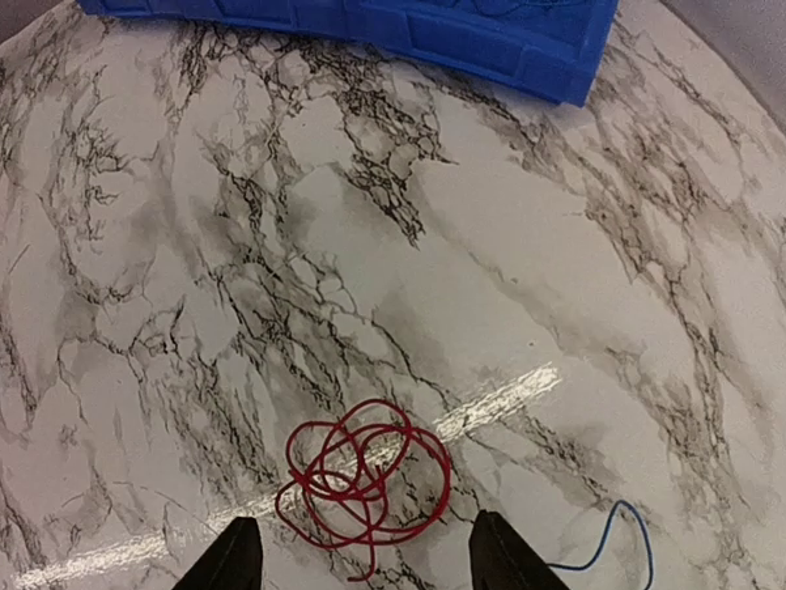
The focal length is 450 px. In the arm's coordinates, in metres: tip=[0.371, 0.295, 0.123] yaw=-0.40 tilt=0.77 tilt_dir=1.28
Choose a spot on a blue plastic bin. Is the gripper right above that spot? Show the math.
Blue plastic bin: pixel (538, 46)
Where the gripper would land: (391, 494)
Offset right in the picture ≈ 0.089 m
Offset up in the picture ≈ 0.215 m
Picture right, in the arm's axes = (cos(yaw), sin(yaw)) = (cos(-0.40), sin(-0.40)) = (0.921, -0.389)
Picture up, in the arm's axes = (-sin(yaw), cos(yaw)) = (0.389, 0.921)
Move = offset right × picture right + offset up × picture up = 0.089 × (0.921, -0.389) + 0.215 × (0.389, 0.921) = (0.166, 0.163) m
Goal = tip + move = (0.371, 0.295) + (0.166, 0.163) = (0.537, 0.458) m
Length of the move = √(0.166² + 0.163²) = 0.233 m
Lined up (within 0.02 m)? 0.233 ≥ 0.02, so no
